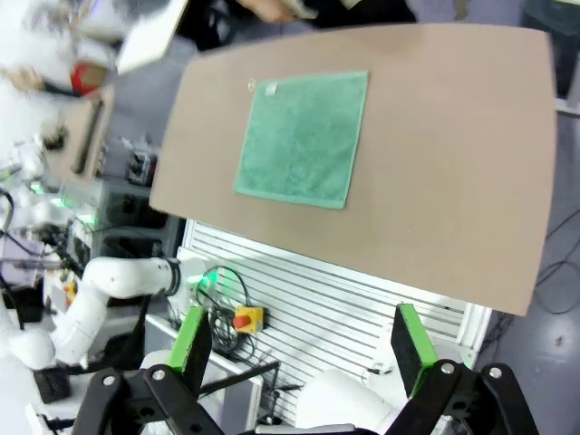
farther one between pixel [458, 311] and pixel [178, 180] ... pixel [178, 180]
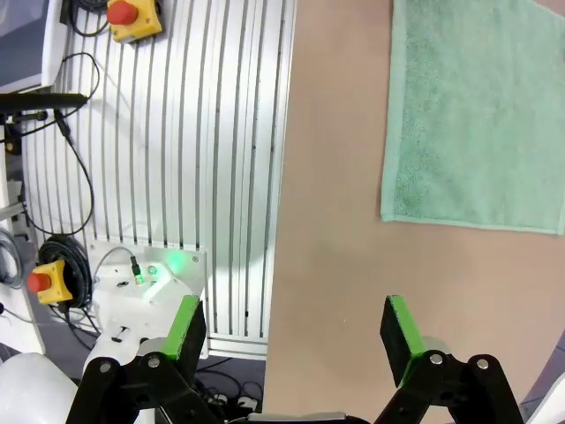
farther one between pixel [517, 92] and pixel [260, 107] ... pixel [260, 107]
